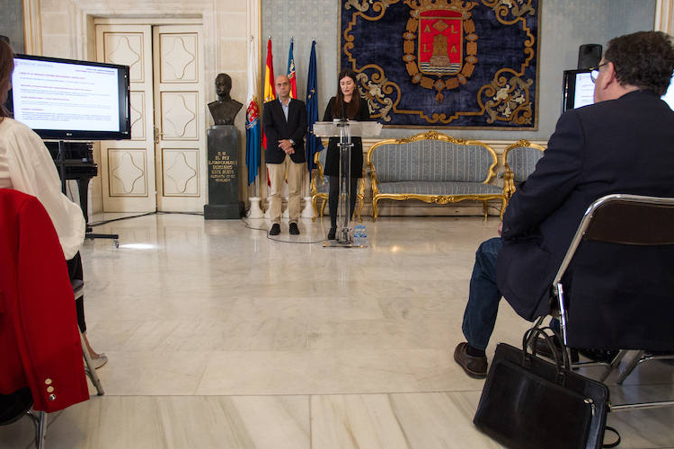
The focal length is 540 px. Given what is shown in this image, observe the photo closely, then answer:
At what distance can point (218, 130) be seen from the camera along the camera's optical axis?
6565 millimetres

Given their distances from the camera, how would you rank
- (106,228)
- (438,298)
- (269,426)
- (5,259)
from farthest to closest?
(106,228), (438,298), (269,426), (5,259)

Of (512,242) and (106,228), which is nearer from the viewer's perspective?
(512,242)

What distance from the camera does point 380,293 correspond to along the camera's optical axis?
3.28 metres

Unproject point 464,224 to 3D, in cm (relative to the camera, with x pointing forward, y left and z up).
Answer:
(641, -151, 1)

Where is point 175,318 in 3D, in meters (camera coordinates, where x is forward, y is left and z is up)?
(2.79, 0.84, -0.49)

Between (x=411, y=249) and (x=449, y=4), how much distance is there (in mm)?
3873

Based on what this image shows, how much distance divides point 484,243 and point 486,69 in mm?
5657

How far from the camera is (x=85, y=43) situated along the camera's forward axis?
6.76 meters

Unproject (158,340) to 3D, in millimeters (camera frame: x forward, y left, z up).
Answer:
(2473, 818, -534)

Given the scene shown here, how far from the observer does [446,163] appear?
6.90 meters

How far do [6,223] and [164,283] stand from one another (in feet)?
7.31

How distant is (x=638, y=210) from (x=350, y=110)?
144 inches

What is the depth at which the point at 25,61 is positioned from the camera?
4380 millimetres

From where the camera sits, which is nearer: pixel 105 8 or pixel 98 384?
pixel 98 384

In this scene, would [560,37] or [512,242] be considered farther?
[560,37]

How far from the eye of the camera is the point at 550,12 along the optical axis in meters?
7.05

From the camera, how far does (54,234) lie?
4.64 feet

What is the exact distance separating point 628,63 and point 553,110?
20.1 ft

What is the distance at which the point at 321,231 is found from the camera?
5.65m

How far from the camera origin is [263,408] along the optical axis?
72.4 inches

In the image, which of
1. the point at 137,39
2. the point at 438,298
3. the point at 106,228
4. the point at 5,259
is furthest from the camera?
the point at 137,39

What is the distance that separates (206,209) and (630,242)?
5.70 metres
